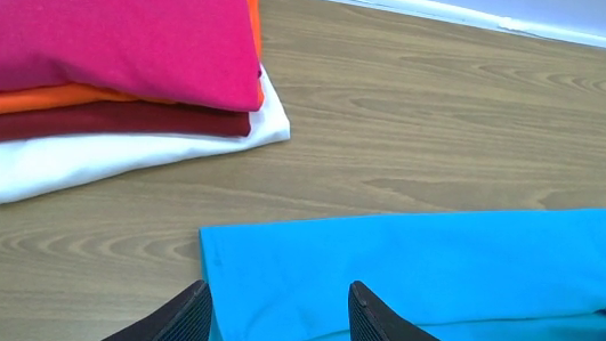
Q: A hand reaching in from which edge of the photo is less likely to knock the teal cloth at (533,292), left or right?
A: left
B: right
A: A
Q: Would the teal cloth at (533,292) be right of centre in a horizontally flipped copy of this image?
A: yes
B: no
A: B
